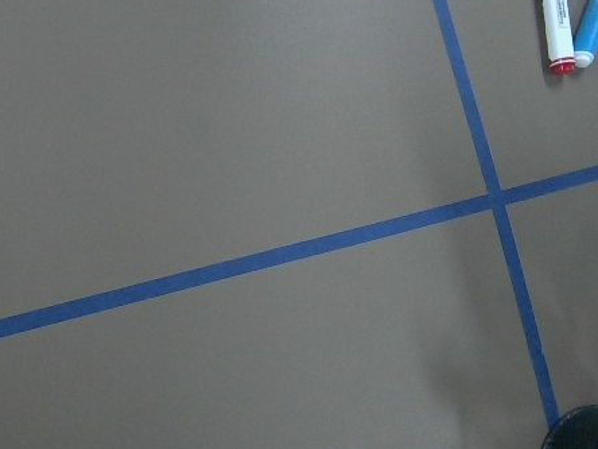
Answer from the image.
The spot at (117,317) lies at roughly 14 in from the camera.
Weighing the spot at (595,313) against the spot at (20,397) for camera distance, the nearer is the spot at (20,397).
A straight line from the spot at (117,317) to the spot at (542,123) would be 12 in long.
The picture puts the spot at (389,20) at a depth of 16 in.
